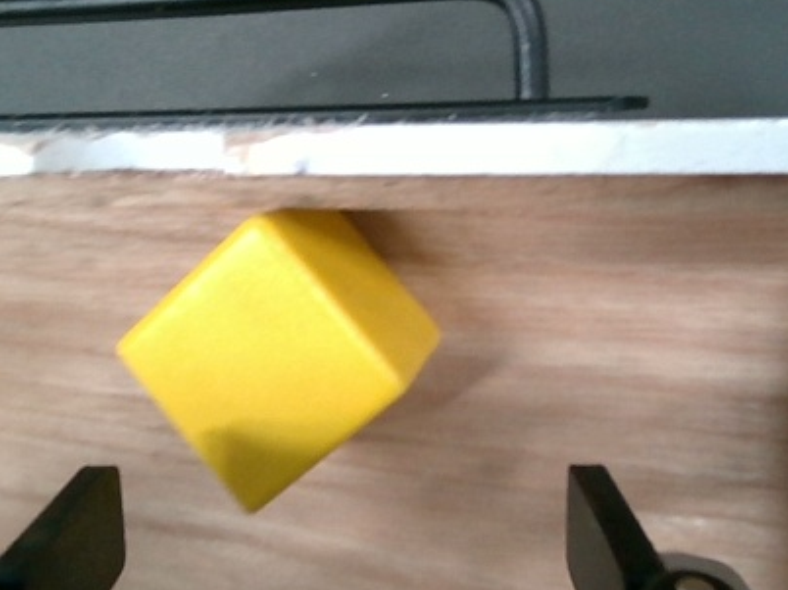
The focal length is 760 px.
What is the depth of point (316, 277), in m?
0.15
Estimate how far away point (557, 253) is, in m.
0.19
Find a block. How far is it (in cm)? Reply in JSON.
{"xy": [289, 338], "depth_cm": 15.6}
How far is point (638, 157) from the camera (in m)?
0.12
